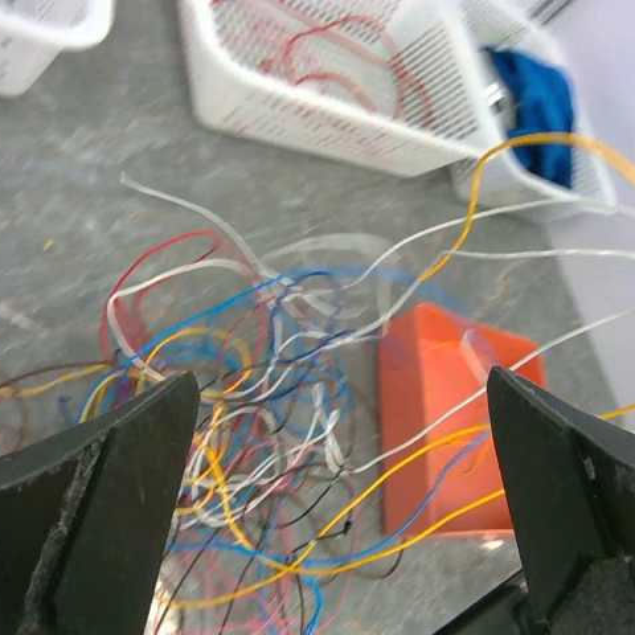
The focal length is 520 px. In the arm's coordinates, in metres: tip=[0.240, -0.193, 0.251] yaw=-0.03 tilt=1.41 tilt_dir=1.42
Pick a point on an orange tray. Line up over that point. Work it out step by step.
Orange tray: pixel (438, 356)
Where the gripper would land: (120, 497)
Gap right in the picture ≈ 0.287 m
Gap up in the picture ≈ 0.168 m
Picture right, in the arm's axes = (cos(yaw), sin(yaw)) = (cos(-0.03), sin(-0.03)) = (1.000, -0.030)
Picture up, in the arm's axes = (-sin(yaw), cos(yaw)) = (0.030, 1.000)
Move = gap right * picture right + gap up * picture up = 0.287 * (1.000, -0.030) + 0.168 * (0.030, 1.000) = (0.292, 0.159) m
New position = tip + move = (0.240, -0.193) + (0.292, 0.159) = (0.532, -0.034) m
Distance to move = sqrt(0.292^2 + 0.159^2) = 0.332 m
Lined up before the move (within 0.02 m)? 0.332 >= 0.02, so no
